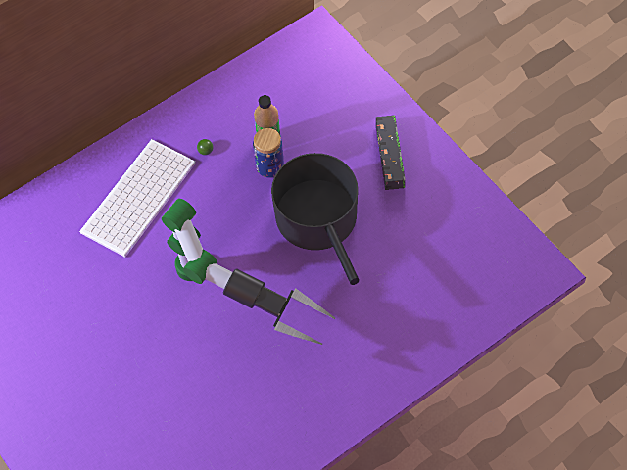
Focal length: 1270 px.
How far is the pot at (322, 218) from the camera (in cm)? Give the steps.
Real size ≈ 18.6 cm
Edges: (276, 219), (356, 218)
Size in the image = √((356 − 276)² + (219 − 218)²) = 80 px
Distance from the camera = focal length × real size / size in the image = 1270 × 18.6 / 80 = 295.3 cm
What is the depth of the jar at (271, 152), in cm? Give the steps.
Real size ≈ 6.7 cm
Edges: (254, 154), (282, 151)
Size in the image = √((282 − 254)² + (154 − 151)²) = 28 px
Distance from the camera = focal length × real size / size in the image = 1270 × 6.7 / 28 = 303.9 cm
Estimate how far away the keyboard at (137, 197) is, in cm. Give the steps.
Real size ≈ 29.7 cm
Edges: (102, 244), (173, 150)
Size in the image = √((173 − 102)² + (244 − 150)²) = 118 px
Distance from the camera = focal length × real size / size in the image = 1270 × 29.7 / 118 = 319.7 cm
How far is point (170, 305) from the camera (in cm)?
292.8
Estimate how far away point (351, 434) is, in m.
2.76
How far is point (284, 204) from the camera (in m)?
3.05
